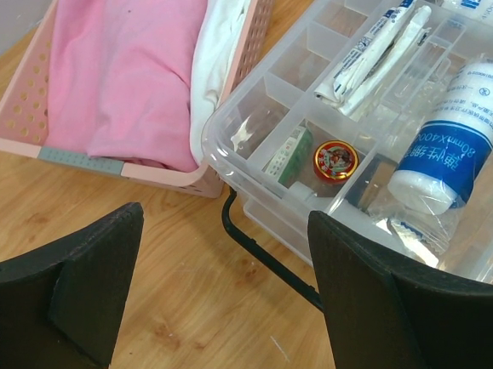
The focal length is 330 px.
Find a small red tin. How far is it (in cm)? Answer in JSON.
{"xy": [335, 157], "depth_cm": 19.1}
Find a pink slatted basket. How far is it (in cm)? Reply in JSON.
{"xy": [17, 131], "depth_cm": 31.2}
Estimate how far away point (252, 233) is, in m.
0.296
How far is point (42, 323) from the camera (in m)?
0.070
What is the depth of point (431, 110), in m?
0.179
